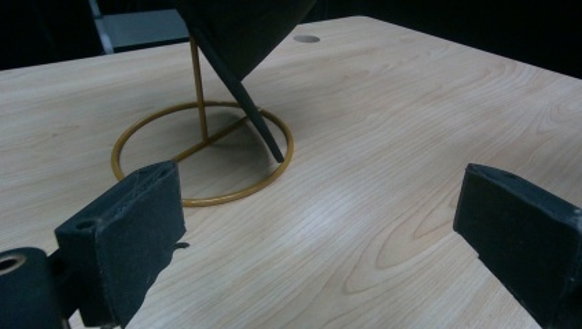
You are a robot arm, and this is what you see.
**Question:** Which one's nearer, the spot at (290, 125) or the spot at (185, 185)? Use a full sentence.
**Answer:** Between the spot at (290, 125) and the spot at (185, 185), the one closer to the camera is the spot at (185, 185).

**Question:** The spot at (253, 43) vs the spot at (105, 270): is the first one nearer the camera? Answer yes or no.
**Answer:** no

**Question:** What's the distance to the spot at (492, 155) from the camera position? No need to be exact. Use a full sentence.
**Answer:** The camera's distance to the spot at (492, 155) comes out to 29 cm.

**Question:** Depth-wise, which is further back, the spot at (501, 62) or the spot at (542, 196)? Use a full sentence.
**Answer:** Between the spot at (501, 62) and the spot at (542, 196), the more distant from the lens is the spot at (501, 62).

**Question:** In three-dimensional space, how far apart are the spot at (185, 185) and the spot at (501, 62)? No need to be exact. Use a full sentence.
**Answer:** In the real scene, the spot at (185, 185) and the spot at (501, 62) are separated by 56 cm, point to point.

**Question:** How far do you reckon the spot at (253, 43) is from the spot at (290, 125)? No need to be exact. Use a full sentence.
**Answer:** The segment joining the spot at (253, 43) and the spot at (290, 125) has a length of 12 cm.

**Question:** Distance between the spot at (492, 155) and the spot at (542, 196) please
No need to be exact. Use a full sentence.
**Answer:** The spot at (492, 155) and the spot at (542, 196) are 26 cm apart.

